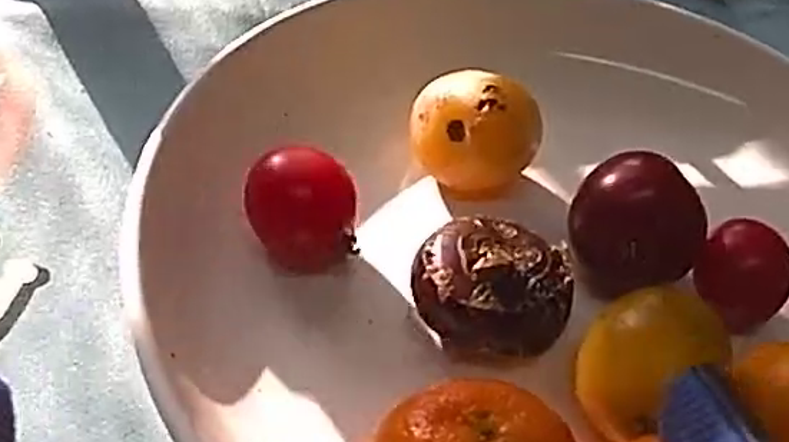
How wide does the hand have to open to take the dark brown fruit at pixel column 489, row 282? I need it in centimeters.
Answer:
4.2 cm
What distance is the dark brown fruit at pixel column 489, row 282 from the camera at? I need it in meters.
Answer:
0.213 m
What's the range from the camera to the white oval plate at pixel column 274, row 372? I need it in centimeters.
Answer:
21.4 cm
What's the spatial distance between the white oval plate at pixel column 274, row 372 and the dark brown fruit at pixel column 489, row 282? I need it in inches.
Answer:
2.3 in
